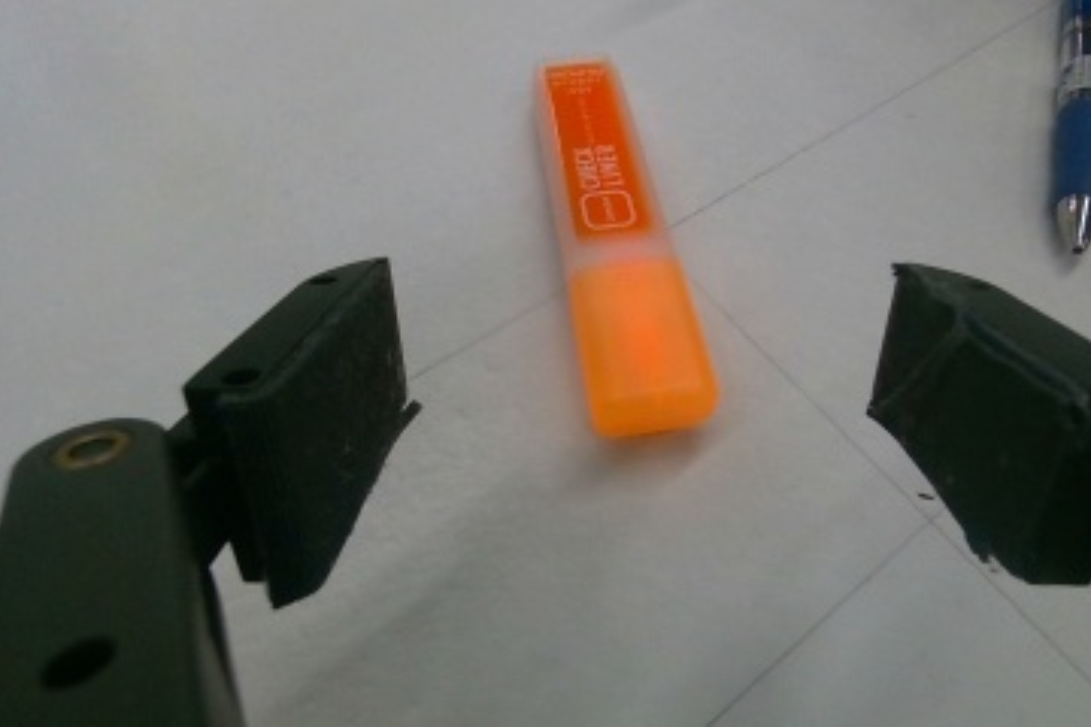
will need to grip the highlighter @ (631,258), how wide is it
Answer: Best guess: 2.3 cm.
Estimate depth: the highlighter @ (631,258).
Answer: About 14.6 cm.
